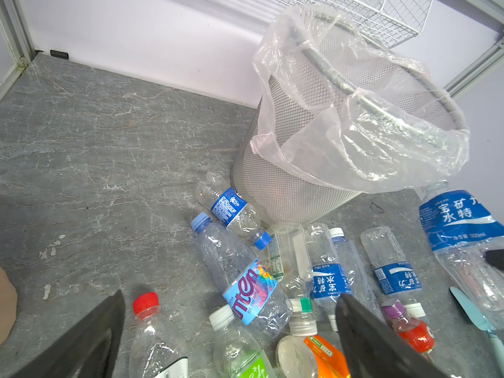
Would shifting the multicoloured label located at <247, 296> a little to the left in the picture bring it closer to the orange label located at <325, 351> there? No.
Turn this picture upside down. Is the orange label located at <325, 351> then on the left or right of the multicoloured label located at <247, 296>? Left.
